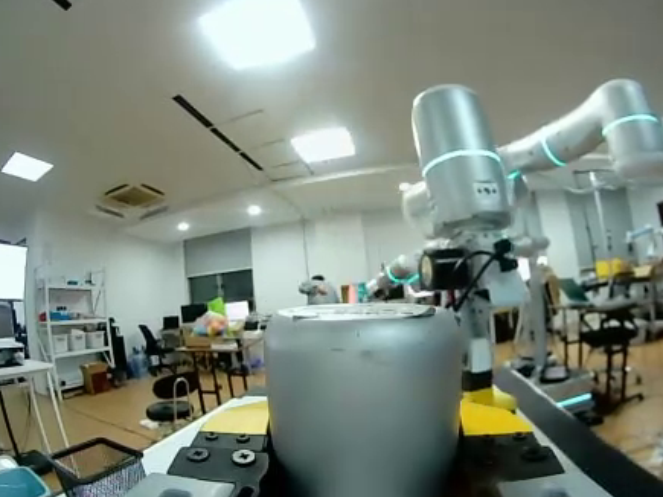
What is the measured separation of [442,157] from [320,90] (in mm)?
2415

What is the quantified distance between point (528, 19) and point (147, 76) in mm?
2666

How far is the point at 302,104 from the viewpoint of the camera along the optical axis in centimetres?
258.1

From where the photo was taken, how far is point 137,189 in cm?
358.9

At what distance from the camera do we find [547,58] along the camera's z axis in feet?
5.96

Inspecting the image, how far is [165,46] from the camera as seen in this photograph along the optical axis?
158.7 centimetres

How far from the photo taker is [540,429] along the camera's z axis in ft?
1.07

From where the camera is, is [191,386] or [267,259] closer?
[191,386]

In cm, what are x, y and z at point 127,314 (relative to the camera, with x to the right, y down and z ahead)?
(-340.3, 101.8, 447.3)

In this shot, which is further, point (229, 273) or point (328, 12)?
point (229, 273)

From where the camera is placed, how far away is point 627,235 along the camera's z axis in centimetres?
324.6

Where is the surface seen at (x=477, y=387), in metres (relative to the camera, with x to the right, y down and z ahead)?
(0.134, 0.131, 0.259)

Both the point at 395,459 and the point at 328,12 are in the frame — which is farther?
the point at 328,12

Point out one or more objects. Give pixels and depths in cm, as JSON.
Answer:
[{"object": "upright probe", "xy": [366, 409], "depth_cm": 6.3}]

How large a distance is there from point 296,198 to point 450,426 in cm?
463.8

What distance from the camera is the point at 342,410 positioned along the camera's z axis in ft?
0.21

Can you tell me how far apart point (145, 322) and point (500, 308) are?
18.965 feet

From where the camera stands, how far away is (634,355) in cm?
195.6
